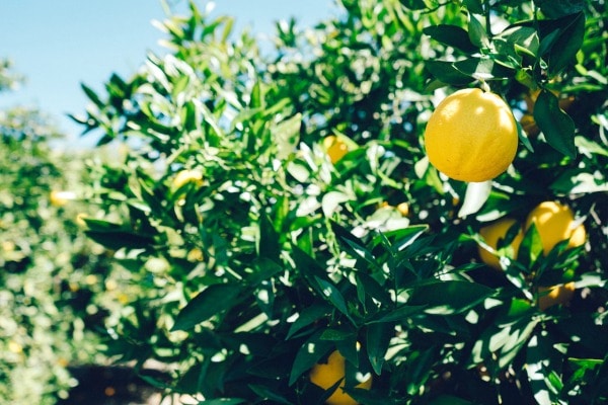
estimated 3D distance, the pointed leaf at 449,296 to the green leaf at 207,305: 9.1 inches
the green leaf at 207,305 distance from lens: 23.6 inches
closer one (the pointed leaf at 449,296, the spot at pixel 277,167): The pointed leaf at 449,296
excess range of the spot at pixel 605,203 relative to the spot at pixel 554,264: 3.9 inches
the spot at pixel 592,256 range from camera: 29.5 inches
